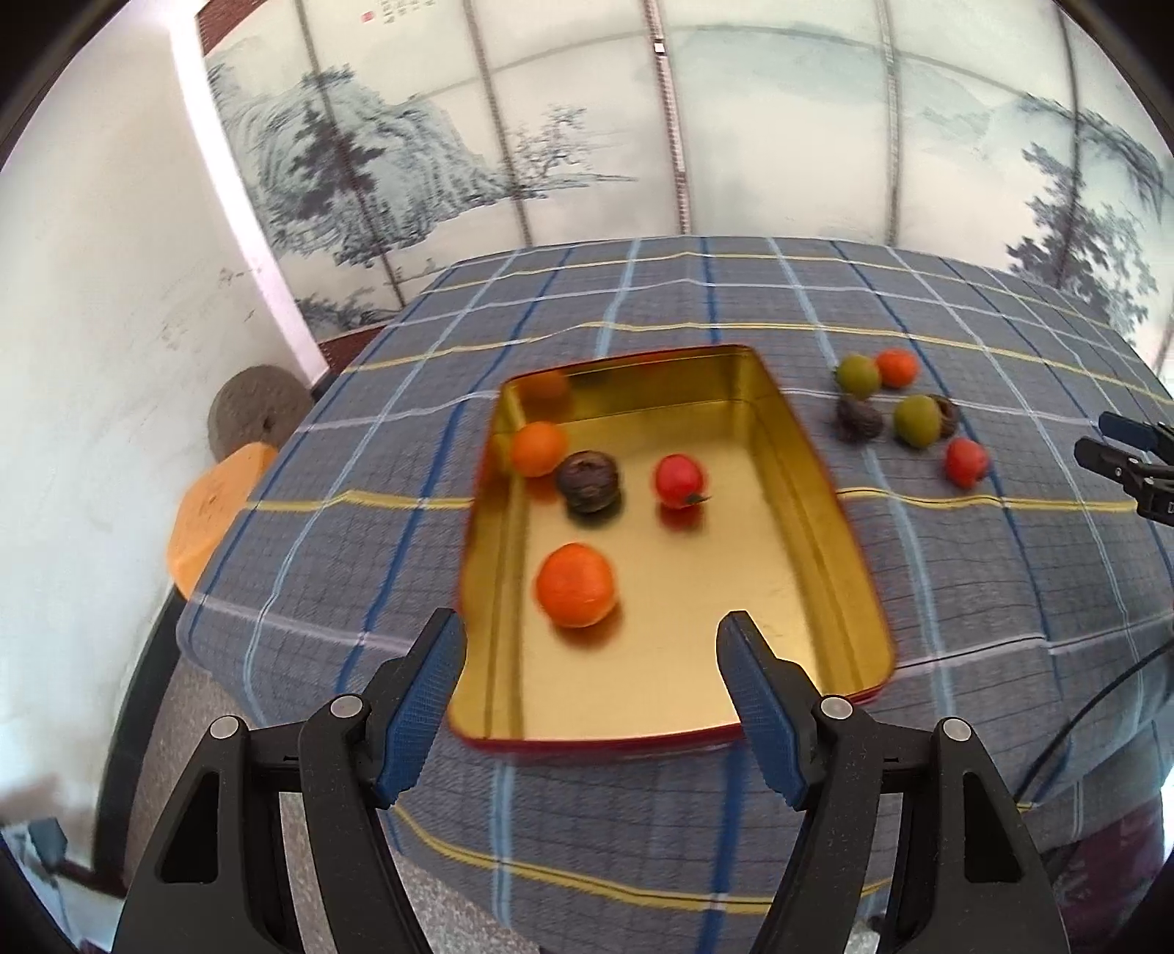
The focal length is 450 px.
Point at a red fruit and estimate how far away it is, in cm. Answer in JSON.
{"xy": [679, 481], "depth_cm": 24.5}
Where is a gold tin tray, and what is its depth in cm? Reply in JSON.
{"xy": [768, 548], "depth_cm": 23.2}
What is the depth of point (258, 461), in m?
0.716
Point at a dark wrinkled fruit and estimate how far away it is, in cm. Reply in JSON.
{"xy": [588, 475], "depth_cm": 25.9}
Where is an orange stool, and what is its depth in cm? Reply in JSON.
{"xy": [213, 501], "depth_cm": 66.5}
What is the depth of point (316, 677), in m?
0.217
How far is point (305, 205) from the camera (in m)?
1.043
